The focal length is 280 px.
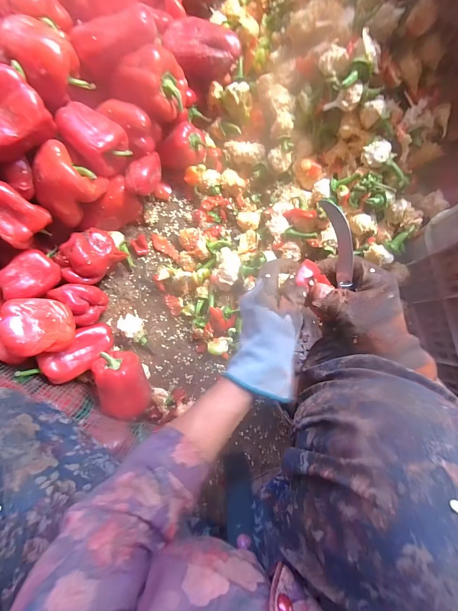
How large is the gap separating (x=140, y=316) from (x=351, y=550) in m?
0.462

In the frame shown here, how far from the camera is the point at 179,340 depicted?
0.520m

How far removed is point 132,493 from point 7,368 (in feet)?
1.048

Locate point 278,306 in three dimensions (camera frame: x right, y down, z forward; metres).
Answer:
(0.049, 0.001, 0.282)

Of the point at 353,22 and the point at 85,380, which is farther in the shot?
the point at 85,380

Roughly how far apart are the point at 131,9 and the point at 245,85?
169 millimetres

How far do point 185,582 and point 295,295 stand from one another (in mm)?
226

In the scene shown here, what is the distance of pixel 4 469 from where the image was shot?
0.250 meters

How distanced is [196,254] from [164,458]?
0.324 metres

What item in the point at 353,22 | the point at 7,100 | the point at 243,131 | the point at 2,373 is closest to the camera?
the point at 7,100

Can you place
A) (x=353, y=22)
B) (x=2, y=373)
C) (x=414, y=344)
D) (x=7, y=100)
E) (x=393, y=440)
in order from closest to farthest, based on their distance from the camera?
(x=393, y=440)
(x=414, y=344)
(x=7, y=100)
(x=353, y=22)
(x=2, y=373)

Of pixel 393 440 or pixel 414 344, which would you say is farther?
pixel 414 344

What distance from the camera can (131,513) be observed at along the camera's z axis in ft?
0.687

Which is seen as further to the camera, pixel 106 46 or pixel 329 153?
pixel 329 153

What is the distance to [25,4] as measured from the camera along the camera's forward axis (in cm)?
32.8

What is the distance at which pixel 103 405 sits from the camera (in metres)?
0.426

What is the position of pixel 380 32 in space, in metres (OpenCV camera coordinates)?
(0.189, -0.340, 0.352)

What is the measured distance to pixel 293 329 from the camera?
27.5cm

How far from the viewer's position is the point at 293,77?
406mm

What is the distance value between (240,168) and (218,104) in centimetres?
10.4

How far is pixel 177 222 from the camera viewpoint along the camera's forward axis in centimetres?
52.1

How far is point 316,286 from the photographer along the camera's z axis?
0.292 metres

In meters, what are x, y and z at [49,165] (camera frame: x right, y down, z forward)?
(-0.228, -0.178, 0.359)
